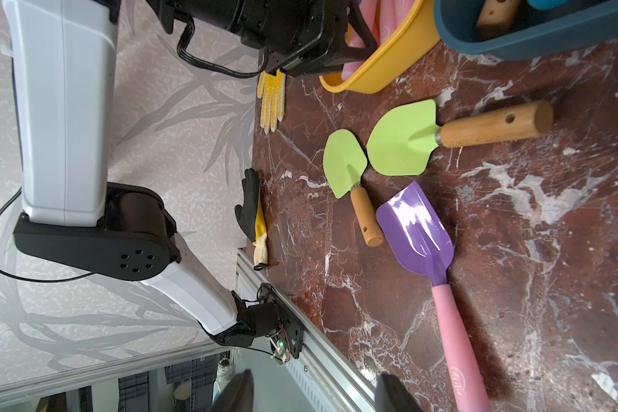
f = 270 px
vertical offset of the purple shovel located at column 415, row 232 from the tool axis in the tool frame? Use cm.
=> down 4.1
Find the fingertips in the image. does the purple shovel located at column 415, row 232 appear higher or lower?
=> higher
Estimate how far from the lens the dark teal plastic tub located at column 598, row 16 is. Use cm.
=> 13.5
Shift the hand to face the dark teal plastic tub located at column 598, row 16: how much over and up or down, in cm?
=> right 14.2 / up 11.8
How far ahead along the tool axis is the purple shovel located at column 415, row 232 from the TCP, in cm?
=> 19.4
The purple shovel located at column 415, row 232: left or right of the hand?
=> right
